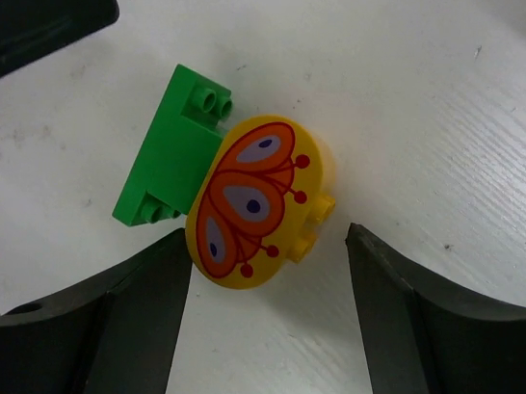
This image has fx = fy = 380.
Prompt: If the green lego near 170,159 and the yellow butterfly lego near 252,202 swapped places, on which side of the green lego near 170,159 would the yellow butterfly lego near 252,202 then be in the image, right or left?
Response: Left.

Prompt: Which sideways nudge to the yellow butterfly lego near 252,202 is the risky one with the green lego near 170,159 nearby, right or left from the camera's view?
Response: Left.

